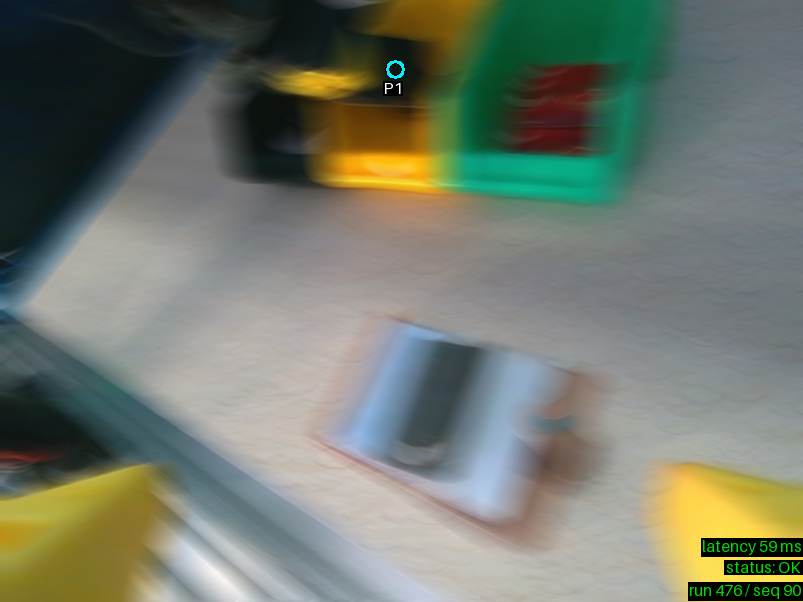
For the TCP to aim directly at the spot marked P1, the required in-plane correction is 9 mm to the left and 69 mm up.
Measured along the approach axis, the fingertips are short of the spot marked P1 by 366 mm.
